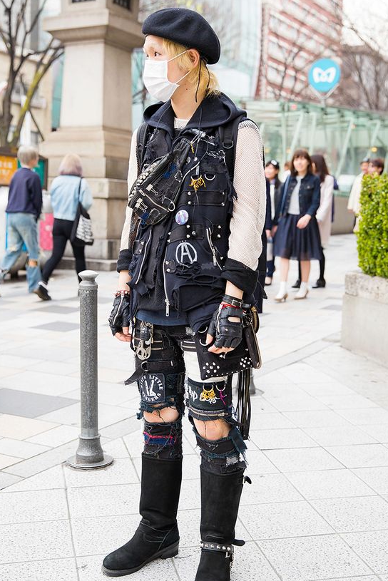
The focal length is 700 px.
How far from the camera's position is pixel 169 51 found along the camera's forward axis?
242cm

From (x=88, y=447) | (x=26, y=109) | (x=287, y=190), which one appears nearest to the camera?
(x=88, y=447)

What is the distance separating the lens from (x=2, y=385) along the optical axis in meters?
5.08

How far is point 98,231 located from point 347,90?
24.3 metres

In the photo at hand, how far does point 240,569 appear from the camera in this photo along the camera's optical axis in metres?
2.62

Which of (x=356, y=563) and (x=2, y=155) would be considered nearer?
(x=356, y=563)

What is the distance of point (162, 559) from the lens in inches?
106

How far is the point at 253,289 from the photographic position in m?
2.38

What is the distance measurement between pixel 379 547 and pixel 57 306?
6.26 metres

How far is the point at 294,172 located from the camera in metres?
9.06

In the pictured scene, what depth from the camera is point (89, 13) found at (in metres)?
12.0

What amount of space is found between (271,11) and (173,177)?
64.3 meters

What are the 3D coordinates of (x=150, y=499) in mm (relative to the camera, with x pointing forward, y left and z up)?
(2648, 165, -786)

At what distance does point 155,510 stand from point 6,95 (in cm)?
1657

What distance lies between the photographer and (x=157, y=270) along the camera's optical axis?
241cm

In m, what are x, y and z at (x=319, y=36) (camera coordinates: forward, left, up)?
(27.00, -4.89, 9.94)

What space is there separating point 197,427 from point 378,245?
3.61 meters

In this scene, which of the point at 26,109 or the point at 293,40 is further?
the point at 293,40

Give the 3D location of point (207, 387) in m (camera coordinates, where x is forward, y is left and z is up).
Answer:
(2.39, -0.05, -0.33)

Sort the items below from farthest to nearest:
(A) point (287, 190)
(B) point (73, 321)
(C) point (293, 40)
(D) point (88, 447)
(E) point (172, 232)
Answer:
1. (C) point (293, 40)
2. (A) point (287, 190)
3. (B) point (73, 321)
4. (D) point (88, 447)
5. (E) point (172, 232)

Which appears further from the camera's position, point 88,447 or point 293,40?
point 293,40

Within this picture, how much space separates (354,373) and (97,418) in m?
2.67

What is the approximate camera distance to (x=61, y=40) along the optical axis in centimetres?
1283
